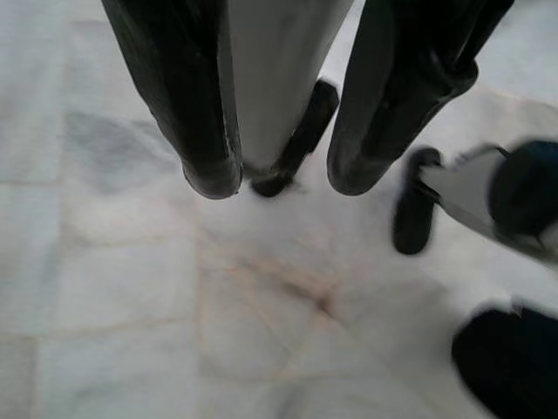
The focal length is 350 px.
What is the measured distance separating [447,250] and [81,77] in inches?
26.79

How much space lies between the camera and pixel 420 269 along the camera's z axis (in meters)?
0.572

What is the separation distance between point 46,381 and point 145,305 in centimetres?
18.9

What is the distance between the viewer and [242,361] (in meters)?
0.548

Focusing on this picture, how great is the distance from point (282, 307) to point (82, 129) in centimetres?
44.3

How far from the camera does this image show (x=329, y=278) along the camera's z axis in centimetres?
57.0

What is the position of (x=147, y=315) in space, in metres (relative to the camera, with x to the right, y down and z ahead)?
(-0.209, 0.160, 0.556)

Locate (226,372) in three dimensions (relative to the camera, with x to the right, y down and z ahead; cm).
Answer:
(-8.3, 24.7, 54.7)

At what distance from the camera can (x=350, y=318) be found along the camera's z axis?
0.562 meters

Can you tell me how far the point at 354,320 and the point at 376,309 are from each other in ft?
0.131

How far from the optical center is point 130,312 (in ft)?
1.825

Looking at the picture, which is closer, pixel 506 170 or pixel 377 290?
pixel 506 170

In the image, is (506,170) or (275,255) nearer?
(506,170)

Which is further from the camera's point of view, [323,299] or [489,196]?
[323,299]

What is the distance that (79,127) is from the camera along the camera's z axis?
578 mm

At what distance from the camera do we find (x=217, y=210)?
574mm

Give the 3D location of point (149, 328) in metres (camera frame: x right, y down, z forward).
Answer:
(-0.206, 0.180, 0.554)

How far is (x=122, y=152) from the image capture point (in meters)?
0.575

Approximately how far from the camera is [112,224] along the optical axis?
56.3 cm

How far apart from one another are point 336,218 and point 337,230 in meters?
0.019

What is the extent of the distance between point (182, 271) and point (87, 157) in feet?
0.806
